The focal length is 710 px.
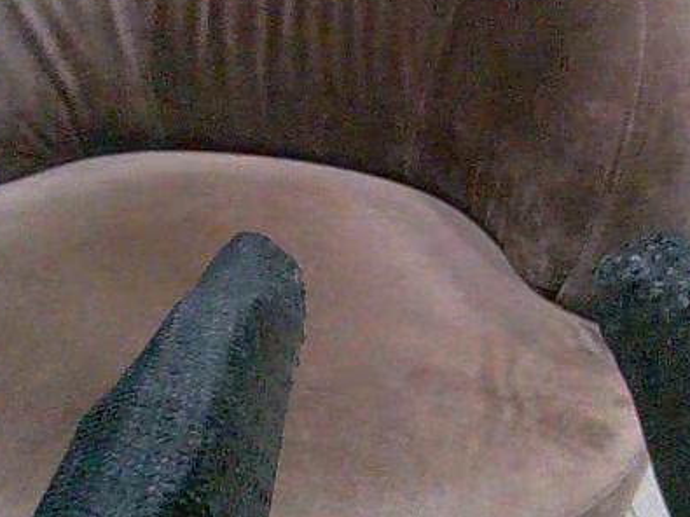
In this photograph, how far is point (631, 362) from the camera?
9.6 cm

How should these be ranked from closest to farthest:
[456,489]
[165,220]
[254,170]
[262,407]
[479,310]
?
[262,407], [456,489], [479,310], [165,220], [254,170]

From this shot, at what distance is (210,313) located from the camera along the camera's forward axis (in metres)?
0.08

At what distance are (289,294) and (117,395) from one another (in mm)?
33

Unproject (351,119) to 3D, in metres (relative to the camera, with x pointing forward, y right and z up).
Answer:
(0.789, 0.009, 0.155)

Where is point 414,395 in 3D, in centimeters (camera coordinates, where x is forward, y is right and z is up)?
(49.1, 4.9, -9.4)

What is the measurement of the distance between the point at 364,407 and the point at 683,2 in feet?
1.32

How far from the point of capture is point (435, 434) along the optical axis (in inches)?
18.60

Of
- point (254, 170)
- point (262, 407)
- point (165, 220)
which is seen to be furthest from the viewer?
point (254, 170)

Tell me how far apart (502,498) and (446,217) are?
1.095ft

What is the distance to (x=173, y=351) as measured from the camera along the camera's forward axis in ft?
0.24

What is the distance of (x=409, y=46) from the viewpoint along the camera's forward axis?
29.09 inches

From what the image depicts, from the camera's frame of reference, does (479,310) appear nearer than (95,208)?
Yes

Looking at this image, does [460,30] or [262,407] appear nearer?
[262,407]

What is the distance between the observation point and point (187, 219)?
26.04 inches

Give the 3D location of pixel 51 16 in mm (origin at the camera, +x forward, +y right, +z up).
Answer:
(754, -307, 254)

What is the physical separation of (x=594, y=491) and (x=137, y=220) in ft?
1.45

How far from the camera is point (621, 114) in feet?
1.72

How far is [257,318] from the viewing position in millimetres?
82

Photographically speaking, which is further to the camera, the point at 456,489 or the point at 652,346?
the point at 456,489

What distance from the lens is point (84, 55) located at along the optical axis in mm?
780

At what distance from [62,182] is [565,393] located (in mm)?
536

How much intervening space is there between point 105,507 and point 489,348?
1.645 ft
